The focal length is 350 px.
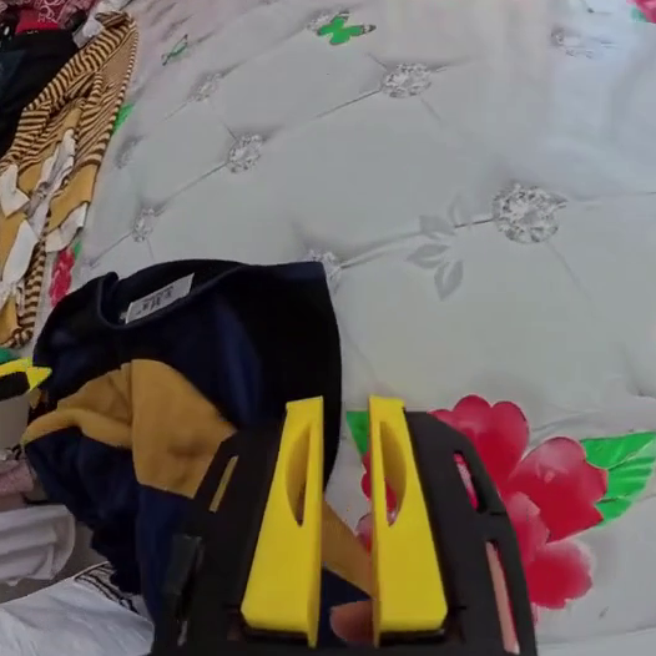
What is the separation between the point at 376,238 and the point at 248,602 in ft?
0.57

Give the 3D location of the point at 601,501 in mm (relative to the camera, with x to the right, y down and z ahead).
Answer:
(127, 71, 117)

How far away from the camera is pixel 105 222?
0.32m

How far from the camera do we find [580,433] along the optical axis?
12.8cm

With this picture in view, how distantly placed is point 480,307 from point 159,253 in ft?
0.78

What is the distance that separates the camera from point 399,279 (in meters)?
0.18

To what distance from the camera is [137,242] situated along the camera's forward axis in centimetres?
28.5

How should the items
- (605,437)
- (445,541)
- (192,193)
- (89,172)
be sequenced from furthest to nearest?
(89,172)
(192,193)
(605,437)
(445,541)

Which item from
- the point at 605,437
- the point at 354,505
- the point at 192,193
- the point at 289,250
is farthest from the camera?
the point at 192,193

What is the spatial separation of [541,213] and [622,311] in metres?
0.06

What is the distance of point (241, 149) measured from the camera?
0.803 feet

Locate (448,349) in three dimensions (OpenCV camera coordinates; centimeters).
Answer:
(5.7, 0.9, 16.1)

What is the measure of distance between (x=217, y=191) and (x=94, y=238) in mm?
185

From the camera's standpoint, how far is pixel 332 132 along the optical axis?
212 mm

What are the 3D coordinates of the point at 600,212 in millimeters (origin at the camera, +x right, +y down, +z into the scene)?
(129, -64, 139)

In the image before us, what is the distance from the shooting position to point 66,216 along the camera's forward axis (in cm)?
35.8

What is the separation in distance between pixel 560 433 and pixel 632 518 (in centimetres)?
5.7

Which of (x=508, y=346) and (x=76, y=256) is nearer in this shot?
(x=508, y=346)

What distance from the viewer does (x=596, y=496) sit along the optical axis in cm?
11.8

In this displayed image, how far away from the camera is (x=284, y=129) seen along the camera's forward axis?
0.23m

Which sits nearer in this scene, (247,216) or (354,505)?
(354,505)

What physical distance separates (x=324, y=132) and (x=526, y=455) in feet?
0.71

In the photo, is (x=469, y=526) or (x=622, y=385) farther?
(x=622, y=385)
